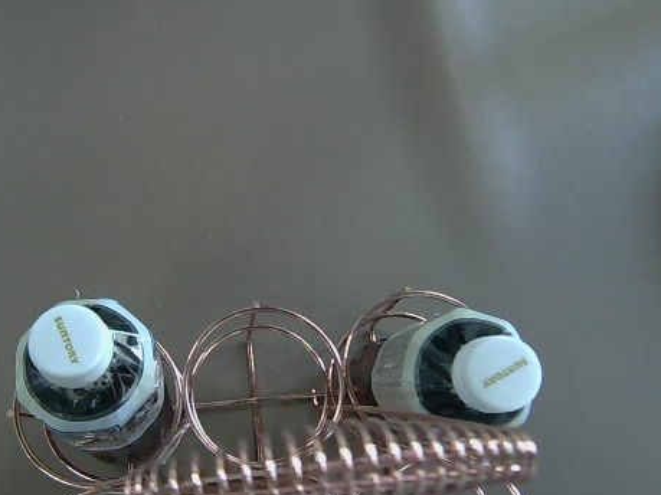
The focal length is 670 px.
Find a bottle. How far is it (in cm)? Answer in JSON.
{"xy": [90, 380], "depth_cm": 24.8}
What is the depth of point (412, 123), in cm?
51.5
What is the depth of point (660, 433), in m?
0.463
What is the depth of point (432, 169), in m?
0.506
